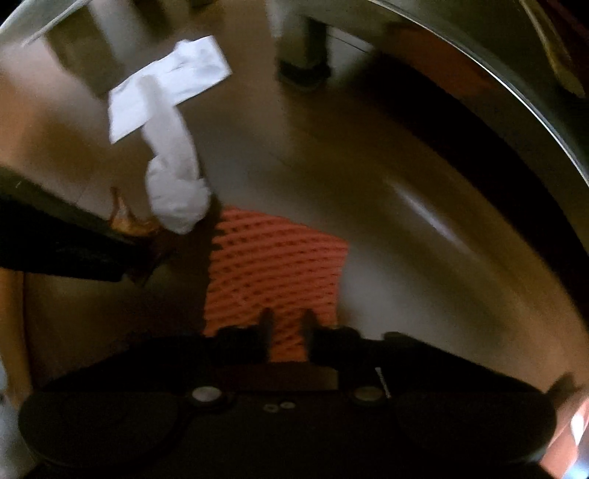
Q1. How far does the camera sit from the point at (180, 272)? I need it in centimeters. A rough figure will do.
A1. around 18 cm

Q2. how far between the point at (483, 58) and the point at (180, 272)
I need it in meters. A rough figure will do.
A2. around 0.22 m

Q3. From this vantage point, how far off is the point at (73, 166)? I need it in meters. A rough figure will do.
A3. around 0.21 m

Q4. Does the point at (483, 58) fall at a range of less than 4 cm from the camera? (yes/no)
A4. no

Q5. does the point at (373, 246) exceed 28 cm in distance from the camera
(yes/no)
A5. no

